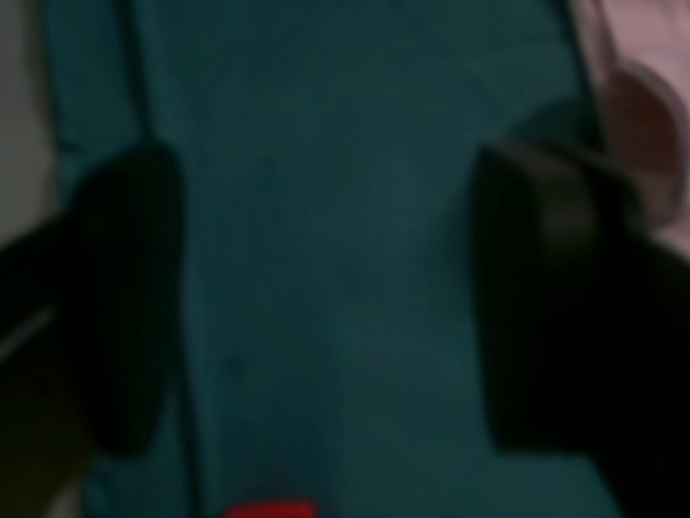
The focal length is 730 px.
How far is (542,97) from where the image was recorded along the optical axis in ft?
0.749

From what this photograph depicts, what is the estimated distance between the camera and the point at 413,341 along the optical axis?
230mm

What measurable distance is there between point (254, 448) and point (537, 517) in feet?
0.300

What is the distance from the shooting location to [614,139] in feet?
0.726

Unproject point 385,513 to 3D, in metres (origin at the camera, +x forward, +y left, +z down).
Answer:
(0.230, -0.013, 0.080)

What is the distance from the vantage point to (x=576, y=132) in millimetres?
227

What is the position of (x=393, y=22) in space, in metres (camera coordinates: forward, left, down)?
(0.230, -0.015, -0.075)

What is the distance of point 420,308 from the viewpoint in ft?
0.755

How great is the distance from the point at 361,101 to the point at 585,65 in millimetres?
71

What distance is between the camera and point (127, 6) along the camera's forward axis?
23.3 centimetres

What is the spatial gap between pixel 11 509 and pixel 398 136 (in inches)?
6.96

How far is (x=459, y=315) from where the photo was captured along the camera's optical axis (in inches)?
9.05

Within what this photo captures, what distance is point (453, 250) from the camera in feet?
0.754

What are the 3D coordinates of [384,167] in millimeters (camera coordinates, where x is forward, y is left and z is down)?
(230, -12, -29)

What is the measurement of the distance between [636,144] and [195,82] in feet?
0.448

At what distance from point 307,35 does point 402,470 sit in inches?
5.53

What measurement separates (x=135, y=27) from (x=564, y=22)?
135mm

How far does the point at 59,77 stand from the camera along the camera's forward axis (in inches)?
9.20
